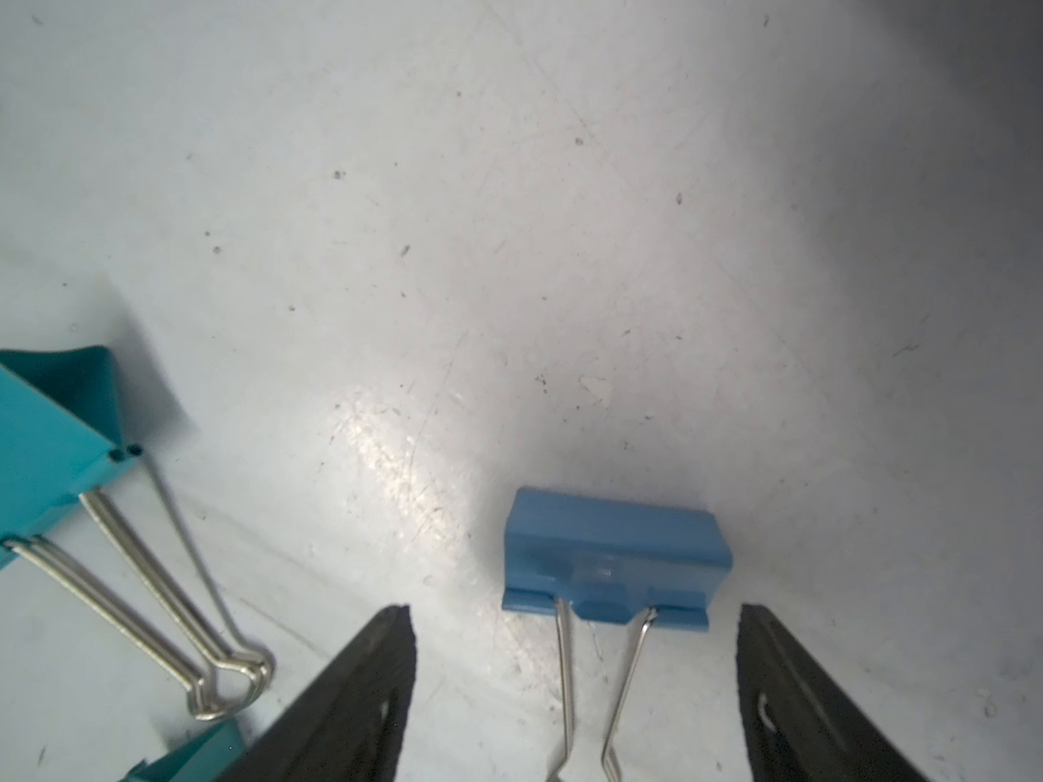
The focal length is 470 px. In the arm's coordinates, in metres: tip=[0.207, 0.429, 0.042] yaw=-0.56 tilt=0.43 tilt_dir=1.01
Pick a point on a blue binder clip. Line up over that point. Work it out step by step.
Blue binder clip: pixel (613, 559)
Spot straight below the gripper: (578, 594)
Error right in the picture ~ 0.008 m
Error up in the picture ~ 0.010 m
Picture right, in the arm's axes = (cos(yaw), sin(yaw)) = (cos(-0.56), sin(-0.56)) = (0.847, -0.531)
Picture up, in the arm's axes = (-sin(yaw), cos(yaw)) = (0.531, 0.847)
Move = error right * picture right + error up * picture up = 0.008 * (0.847, -0.531) + 0.010 * (0.531, 0.847) = (0.012, 0.004) m
New position = tip + move = (0.207, 0.429) + (0.012, 0.004) = (0.219, 0.433) m
Distance to move = sqrt(0.012**2 + 0.004**2) = 0.013 m
Already lined up (within 0.02 m)? 0.013 < 0.02, so yes
